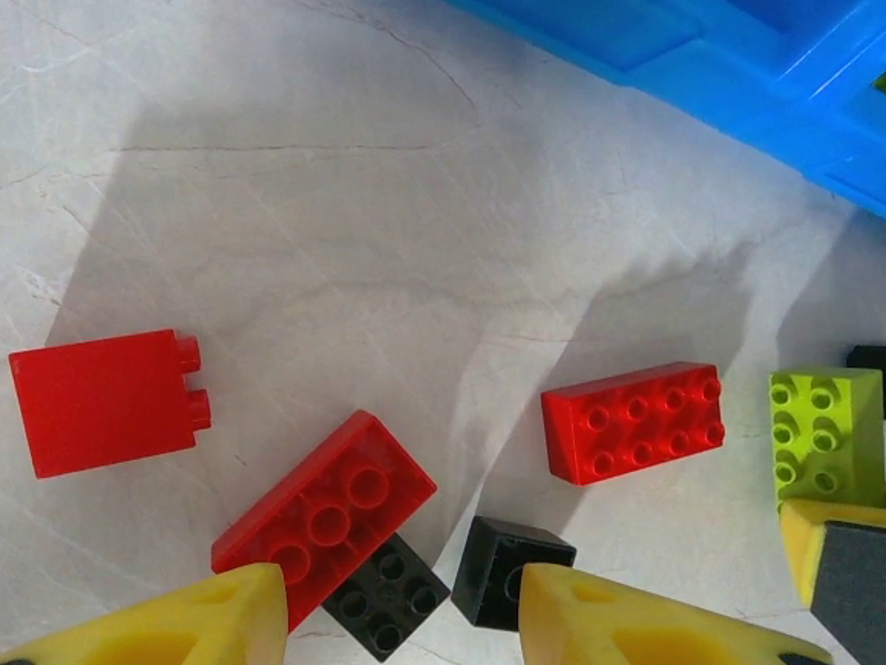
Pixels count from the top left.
Question: How far from the camera would you say the red block located at (353, 491) is?
A) 64 mm
B) 183 mm
C) 309 mm
D) 108 mm
Answer: B)

Question: Gripper pointing at the red block located at (353, 491) with under 20 mm of offset from its axis?
A) No
B) Yes
Answer: A)

Question: For alignment with the lime brick located at (826, 409), what lateral step should the arm take?
A) right 159 mm
B) left 159 mm
Answer: A)

Question: Measured only along the gripper's pointing direction, how far away from the fingertips is the lime brick located at (826, 409)?
A) 124 mm
B) 177 mm
C) 87 mm
D) 61 mm
Answer: A)

